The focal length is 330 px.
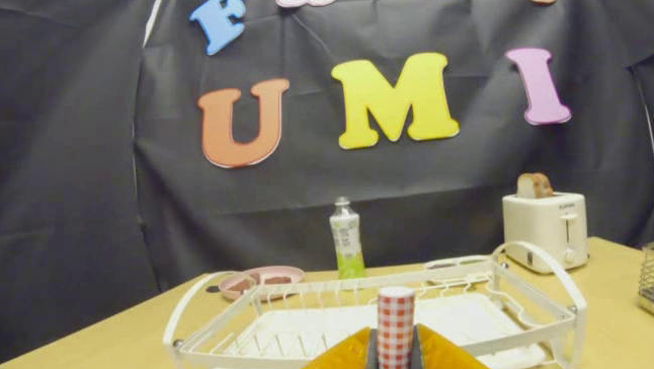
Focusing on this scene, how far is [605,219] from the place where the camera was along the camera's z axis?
751 millimetres

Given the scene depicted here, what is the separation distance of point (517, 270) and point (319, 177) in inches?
22.99

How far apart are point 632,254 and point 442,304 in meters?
0.461

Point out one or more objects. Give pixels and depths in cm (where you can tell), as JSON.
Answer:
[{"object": "white toaster", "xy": [547, 227], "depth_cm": 50.4}, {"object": "green-bottomed bottle", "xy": [346, 239], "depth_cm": 65.5}, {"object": "spoon", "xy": [395, 336], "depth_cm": 10.7}, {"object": "white dish rack", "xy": [550, 305]}, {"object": "pink plate", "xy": [261, 278]}]

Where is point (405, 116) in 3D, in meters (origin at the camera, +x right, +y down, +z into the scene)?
(0.215, -0.224, 0.888)

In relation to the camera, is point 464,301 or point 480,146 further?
point 480,146

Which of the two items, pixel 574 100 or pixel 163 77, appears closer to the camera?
pixel 574 100

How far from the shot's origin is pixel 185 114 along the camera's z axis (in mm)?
994

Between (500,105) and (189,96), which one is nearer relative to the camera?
(500,105)

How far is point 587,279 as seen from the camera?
0.408 m

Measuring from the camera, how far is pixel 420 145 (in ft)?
2.876

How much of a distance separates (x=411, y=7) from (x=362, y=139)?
0.544m

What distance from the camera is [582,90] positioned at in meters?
0.789

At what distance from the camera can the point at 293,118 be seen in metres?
0.938

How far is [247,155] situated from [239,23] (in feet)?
1.810

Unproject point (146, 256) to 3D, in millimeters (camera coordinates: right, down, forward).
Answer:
(-639, 264, 971)

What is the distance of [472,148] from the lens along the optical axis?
2.782 feet

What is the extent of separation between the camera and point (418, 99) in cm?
88.3
